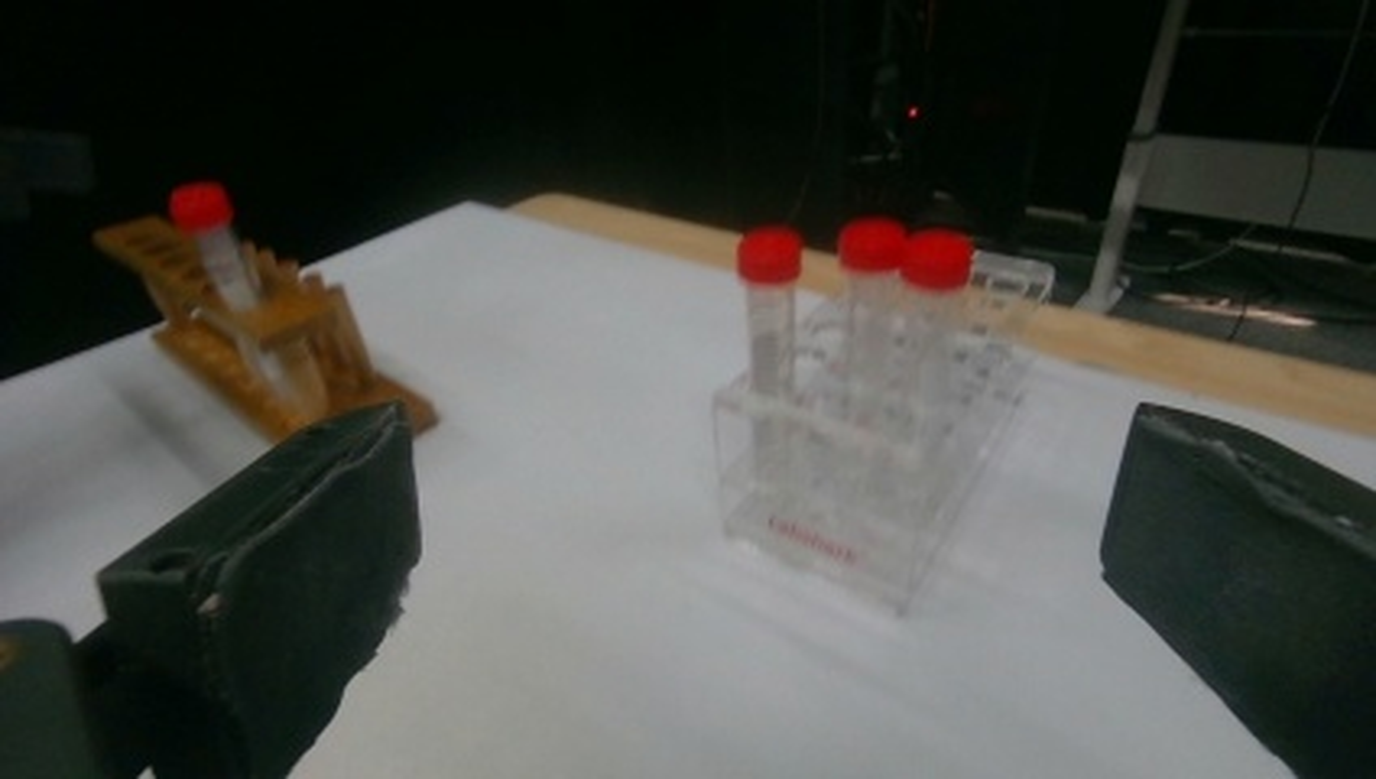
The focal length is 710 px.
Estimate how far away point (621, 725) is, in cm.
23.0
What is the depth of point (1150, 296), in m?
1.614
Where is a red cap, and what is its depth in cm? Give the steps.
Position in the image: (770, 245)
Edges: (738, 254), (799, 254)
Size in the image = 799 - 738 = 61 px
Physical size ≈ 1.9 cm
Depth = focal length · physical size / size in the image = 710 · 1.9 / 61 = 22.1 cm
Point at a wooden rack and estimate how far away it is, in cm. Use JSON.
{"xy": [303, 313], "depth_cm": 31.1}
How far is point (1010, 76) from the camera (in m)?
1.523
